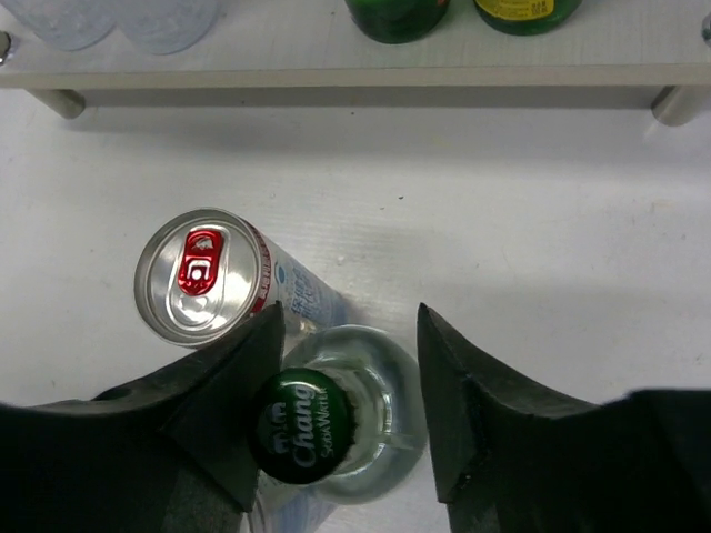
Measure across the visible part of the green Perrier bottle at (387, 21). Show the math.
Real size ~ 4.7 cm
Edges: (354, 21), (438, 21)
Size in the image = 438 - 354 = 84 px
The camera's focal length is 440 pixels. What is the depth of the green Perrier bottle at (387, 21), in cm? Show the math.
Depth = focal length * real size / size in the image = 440 * 4.7 / 84 = 24.6 cm
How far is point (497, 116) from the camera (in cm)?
29.7
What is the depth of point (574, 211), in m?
0.27
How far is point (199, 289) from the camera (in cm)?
15.5
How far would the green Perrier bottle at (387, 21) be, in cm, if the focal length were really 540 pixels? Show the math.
Depth = focal length * real size / size in the image = 540 * 4.7 / 84 = 30.2 cm
